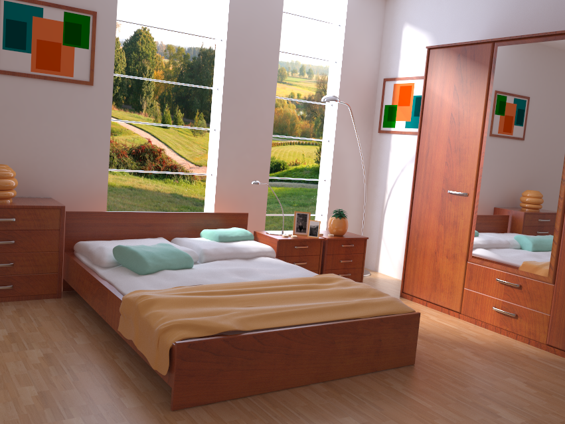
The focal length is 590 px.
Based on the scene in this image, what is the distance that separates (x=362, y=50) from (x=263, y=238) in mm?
2145

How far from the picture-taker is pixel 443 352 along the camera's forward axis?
3.50 meters

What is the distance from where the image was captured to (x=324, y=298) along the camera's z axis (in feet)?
10.6

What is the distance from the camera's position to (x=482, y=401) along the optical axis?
2.84 meters

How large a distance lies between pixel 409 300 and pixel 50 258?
268 cm

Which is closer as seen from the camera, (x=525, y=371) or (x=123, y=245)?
(x=525, y=371)

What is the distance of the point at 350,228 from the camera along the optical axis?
577 cm

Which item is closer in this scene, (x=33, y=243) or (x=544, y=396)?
(x=544, y=396)

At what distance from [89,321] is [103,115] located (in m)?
1.59

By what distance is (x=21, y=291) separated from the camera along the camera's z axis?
12.5 ft

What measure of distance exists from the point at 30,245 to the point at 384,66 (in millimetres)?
3548

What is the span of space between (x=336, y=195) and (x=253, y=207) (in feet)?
2.97

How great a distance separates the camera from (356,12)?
17.8 feet

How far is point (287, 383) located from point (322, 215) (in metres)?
2.98

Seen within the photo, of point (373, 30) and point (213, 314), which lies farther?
point (373, 30)

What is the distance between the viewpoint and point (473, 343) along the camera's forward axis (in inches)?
146

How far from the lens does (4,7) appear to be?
12.8 feet

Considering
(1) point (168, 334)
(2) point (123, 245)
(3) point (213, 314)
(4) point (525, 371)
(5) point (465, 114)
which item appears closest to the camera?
(1) point (168, 334)

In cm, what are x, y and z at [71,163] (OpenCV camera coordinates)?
(-152, -35, 426)

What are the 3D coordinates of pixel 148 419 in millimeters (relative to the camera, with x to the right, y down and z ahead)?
(-542, 837, 2397)

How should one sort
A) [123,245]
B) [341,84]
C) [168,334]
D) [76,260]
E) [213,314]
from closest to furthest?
[168,334], [213,314], [123,245], [76,260], [341,84]

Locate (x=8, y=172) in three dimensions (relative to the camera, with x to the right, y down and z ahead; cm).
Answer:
(-173, -25, 377)

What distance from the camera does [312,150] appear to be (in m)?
7.38
